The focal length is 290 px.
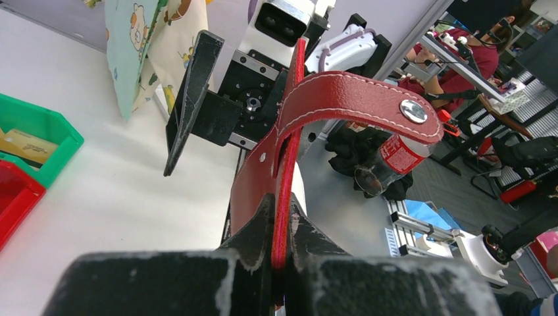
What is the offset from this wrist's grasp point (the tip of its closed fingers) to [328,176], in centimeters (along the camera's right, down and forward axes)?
(14.0, 3.6, 72.3)

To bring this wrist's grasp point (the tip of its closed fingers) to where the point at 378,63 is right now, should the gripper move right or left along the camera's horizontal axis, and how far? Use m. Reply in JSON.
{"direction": "right", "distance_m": 0.187}

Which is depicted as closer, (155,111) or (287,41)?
(287,41)

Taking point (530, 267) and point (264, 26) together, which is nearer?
point (264, 26)

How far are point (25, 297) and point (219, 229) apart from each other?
0.303 m

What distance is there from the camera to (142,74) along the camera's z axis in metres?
0.538

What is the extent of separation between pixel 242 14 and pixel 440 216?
224.4cm

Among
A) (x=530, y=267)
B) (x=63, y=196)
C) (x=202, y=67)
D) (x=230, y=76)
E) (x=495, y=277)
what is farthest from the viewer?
(x=530, y=267)

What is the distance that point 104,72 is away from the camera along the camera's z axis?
705 millimetres

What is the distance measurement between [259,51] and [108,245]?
16.58 inches

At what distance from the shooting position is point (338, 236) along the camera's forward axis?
0.734 meters

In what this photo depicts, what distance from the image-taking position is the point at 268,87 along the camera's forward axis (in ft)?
0.937

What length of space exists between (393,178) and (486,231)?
376mm

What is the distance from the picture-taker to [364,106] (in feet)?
0.312

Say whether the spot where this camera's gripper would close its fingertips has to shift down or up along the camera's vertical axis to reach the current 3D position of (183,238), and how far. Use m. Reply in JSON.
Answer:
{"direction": "down", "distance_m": 0.134}

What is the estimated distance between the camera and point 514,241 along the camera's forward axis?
0.838 m

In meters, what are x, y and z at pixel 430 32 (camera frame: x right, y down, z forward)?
(0.505, -0.433, 0.969)

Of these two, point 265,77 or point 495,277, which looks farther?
point 495,277

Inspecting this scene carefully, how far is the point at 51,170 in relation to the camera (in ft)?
1.553

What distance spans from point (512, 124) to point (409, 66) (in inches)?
122.52

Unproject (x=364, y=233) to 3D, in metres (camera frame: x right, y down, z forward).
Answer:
(0.226, 0.207, 0.789)

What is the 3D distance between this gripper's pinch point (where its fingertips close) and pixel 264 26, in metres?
0.164

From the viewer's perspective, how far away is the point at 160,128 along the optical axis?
0.680 meters

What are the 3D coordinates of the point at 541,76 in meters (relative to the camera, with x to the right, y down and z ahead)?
(3.533, -1.134, 3.866)

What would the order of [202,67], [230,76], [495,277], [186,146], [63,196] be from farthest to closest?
[495,277], [186,146], [63,196], [230,76], [202,67]

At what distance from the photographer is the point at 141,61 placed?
490mm

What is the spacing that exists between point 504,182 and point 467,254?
158.66 inches
